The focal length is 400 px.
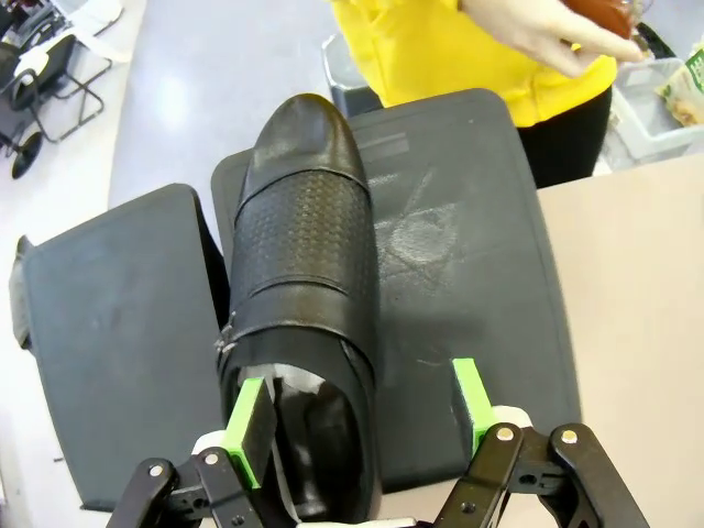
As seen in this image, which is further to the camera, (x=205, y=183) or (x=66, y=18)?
(x=66, y=18)

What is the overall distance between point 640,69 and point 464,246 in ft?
5.24

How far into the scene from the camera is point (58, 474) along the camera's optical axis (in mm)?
1308

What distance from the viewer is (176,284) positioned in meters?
0.27

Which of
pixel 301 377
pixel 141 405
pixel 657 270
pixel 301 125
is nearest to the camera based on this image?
pixel 301 377

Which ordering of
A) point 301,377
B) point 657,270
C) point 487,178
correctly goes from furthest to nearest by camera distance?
point 657,270, point 487,178, point 301,377

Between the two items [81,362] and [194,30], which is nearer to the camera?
[81,362]

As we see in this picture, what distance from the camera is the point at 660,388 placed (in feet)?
0.90

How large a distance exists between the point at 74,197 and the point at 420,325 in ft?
7.00

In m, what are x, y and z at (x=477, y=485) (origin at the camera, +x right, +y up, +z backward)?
(0.028, -0.048, -0.078)

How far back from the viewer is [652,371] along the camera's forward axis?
280 mm

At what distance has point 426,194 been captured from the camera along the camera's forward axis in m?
0.25

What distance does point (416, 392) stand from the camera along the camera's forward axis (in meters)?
0.25

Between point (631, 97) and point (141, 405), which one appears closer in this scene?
point (141, 405)

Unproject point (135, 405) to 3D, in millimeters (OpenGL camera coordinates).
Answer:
(-171, -106, -269)

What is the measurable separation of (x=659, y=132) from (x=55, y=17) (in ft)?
12.54

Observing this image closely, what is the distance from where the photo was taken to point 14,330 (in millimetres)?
588

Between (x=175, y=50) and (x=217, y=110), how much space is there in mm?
708

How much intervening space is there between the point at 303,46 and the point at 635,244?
6.040ft

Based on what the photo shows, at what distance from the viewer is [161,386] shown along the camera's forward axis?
0.27 m

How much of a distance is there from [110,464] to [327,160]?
0.30m

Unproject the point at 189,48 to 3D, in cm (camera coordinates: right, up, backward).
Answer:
(-93.2, 125.5, -189.2)

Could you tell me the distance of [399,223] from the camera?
25.0 cm
